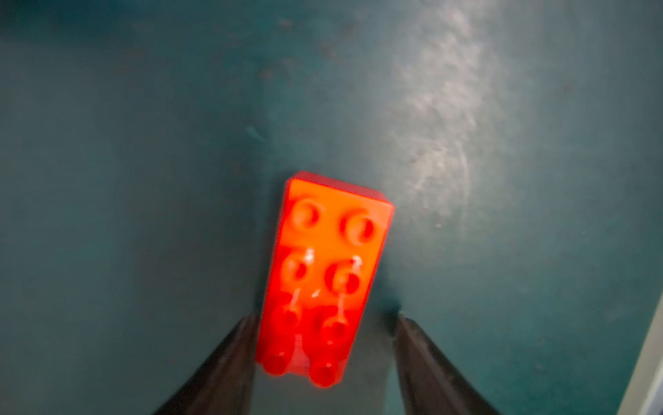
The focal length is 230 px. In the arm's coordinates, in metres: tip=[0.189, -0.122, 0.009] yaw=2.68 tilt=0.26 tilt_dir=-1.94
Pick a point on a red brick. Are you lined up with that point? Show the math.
Red brick: pixel (330, 258)
Where the gripper would land: (329, 333)
Offset right in the image ≈ 0.001 m
Offset up in the image ≈ 0.038 m
Image right, in the arm's axes = (cos(yaw), sin(yaw)) = (cos(2.68), sin(2.68)) = (-0.895, 0.445)
Image up, in the arm's axes = (-sin(yaw), cos(yaw)) = (-0.445, -0.895)
Move = offset right × image right + offset up × image up = 0.001 × (-0.895, 0.445) + 0.038 × (-0.445, -0.895) = (-0.018, -0.034) m
Goal = tip + move = (0.189, -0.122) + (-0.018, -0.034) = (0.171, -0.156) m
Length of the move = √((-0.018)² + (-0.034)²) = 0.038 m
Lined up (within 0.02 m)? 0.038 ≥ 0.02, so no
